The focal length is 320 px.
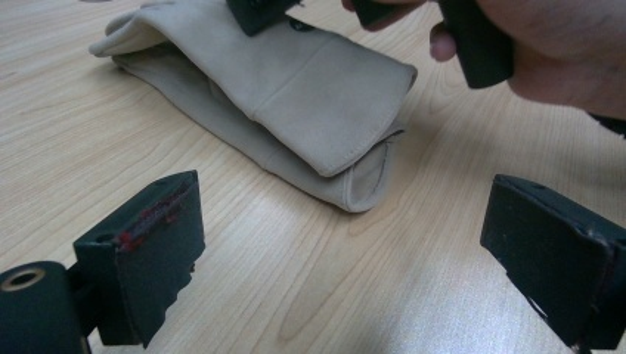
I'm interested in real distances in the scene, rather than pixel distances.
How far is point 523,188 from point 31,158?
0.24m

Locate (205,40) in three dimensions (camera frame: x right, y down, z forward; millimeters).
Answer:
(-61, -78, 182)

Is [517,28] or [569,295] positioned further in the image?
[517,28]

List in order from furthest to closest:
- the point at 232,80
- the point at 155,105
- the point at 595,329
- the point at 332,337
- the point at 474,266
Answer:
the point at 155,105 > the point at 232,80 > the point at 474,266 > the point at 332,337 > the point at 595,329

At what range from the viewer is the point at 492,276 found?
5.87 inches

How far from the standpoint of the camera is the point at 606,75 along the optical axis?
132 millimetres

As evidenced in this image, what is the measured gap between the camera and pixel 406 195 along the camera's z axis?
0.591 ft

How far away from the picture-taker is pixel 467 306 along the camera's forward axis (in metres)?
0.14

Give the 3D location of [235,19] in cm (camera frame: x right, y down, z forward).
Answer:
(-4.5, -9.1, 18.4)

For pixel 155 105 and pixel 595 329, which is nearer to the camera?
pixel 595 329

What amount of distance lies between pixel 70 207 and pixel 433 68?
283mm

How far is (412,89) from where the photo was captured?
0.26 m

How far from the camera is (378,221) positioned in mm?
167

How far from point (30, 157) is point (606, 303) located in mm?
255

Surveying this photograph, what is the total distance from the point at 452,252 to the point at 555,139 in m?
0.14

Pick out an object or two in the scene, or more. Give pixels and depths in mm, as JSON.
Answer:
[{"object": "tan glove", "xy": [296, 89], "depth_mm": 175}]

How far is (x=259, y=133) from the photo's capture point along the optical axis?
0.656ft

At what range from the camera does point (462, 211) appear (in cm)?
17.5
